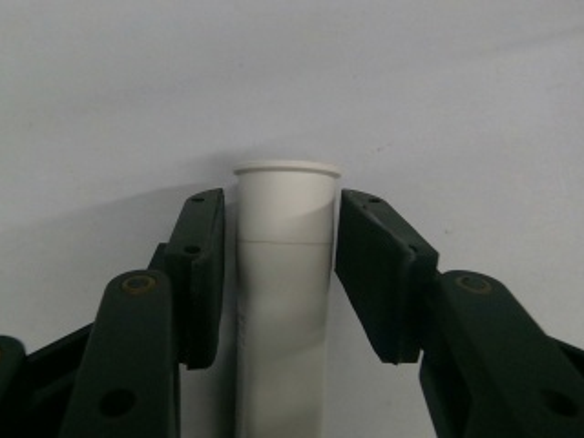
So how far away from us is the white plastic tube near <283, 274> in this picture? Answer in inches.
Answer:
3.4 in.
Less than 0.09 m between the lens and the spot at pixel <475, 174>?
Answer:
No.
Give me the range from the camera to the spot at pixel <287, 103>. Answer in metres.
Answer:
0.115 m.
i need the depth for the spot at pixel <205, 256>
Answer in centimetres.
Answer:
7.2 cm.
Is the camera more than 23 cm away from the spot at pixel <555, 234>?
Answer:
No.
